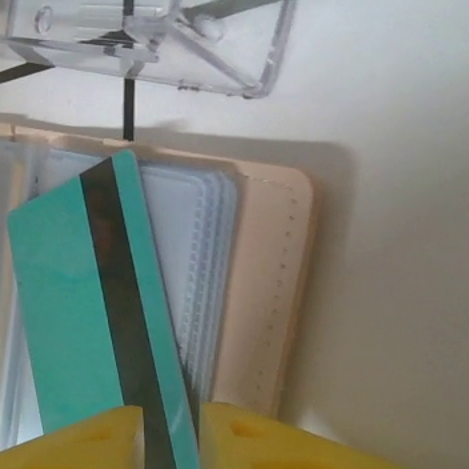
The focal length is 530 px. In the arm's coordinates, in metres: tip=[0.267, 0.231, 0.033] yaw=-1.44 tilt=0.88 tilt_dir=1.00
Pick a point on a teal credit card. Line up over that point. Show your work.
Teal credit card: pixel (85, 261)
Going straight down, the gripper lands at: (237, 409)
Gap right in the image ≈ -0.035 m
Gap up in the image ≈ 0.031 m
Image right, in the arm's axes = (cos(yaw), sin(yaw)) = (cos(-1.44), sin(-1.44)) = (0.130, -0.991)
Image up, in the arm's axes = (-sin(yaw), cos(yaw)) = (0.991, 0.130)
Move = gap right * image right + gap up * image up = -0.035 * (0.130, -0.991) + 0.031 * (0.991, 0.130) = (0.026, 0.039) m
Goal = tip + move = (0.267, 0.231) + (0.026, 0.039) = (0.293, 0.270) m
Length of the move = sqrt(0.026^2 + 0.039^2) = 0.047 m
Already lined up (within 0.02 m)? 0.047 >= 0.02, so no
